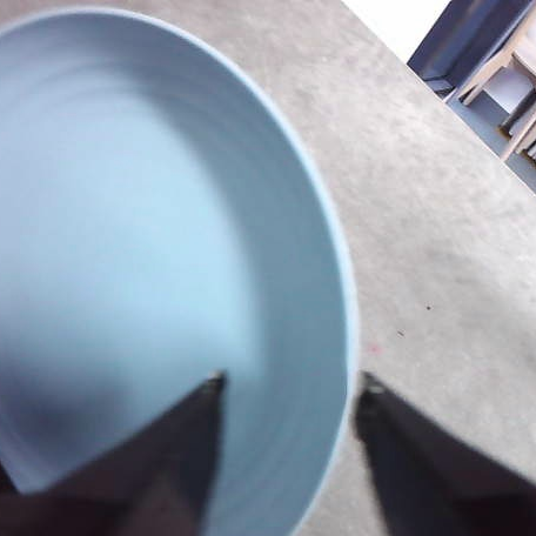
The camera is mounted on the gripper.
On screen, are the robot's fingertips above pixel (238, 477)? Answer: yes
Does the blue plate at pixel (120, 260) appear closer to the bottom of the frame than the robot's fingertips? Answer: no
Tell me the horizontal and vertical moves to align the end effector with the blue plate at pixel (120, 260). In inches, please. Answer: left: 2.5, up: 0.4
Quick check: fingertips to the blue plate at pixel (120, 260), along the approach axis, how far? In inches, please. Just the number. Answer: 2.9
